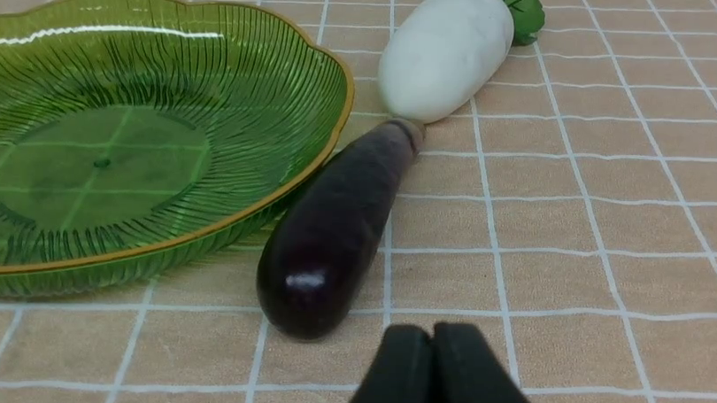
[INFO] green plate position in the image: x=80, y=135
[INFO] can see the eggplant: yes
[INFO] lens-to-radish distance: 42.3 cm
